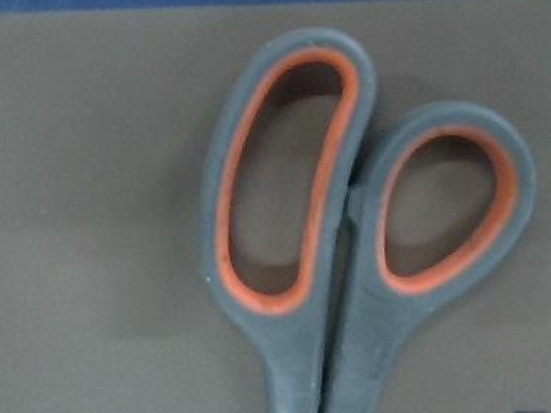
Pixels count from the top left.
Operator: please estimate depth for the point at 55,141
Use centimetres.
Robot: 16.6 centimetres.
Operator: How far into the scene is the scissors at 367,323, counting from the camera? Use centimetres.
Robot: 16.7 centimetres.
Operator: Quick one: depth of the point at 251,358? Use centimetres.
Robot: 17.6 centimetres.
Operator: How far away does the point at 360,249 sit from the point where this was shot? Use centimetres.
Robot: 16.5 centimetres.
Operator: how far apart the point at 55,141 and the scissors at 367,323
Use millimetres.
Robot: 89 millimetres.
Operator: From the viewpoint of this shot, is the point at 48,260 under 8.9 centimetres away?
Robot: No.
